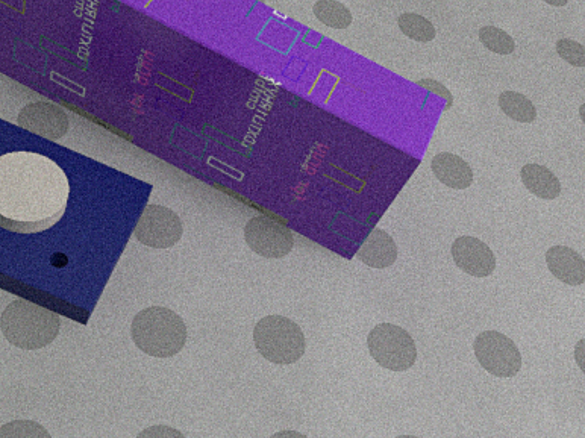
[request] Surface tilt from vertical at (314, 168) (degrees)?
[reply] About 0 degrees
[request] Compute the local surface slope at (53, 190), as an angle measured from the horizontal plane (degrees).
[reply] About 0 degrees
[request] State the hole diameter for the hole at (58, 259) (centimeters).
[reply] About 0.7 cm
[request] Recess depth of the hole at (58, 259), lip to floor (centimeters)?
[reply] About 0.9 cm
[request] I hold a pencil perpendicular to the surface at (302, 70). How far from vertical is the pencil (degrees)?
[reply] About 0 degrees
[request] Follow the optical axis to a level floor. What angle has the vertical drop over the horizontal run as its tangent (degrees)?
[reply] About 50 degrees
